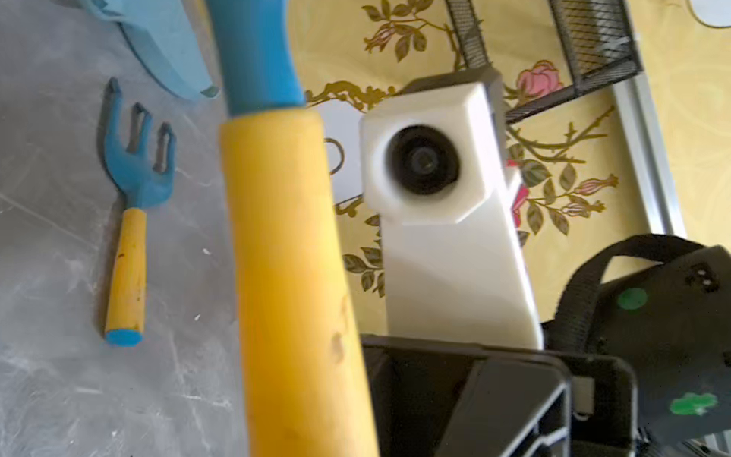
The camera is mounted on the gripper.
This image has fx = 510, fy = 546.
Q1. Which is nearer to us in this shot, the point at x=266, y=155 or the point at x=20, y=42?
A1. The point at x=266, y=155.

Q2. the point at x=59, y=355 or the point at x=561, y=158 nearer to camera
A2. The point at x=59, y=355.

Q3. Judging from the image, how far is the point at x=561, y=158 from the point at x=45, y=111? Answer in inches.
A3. About 21.3 in.

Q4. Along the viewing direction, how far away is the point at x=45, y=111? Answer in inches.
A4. About 13.4 in.

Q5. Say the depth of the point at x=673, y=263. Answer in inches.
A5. About 8.7 in.

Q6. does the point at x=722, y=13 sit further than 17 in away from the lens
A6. Yes.

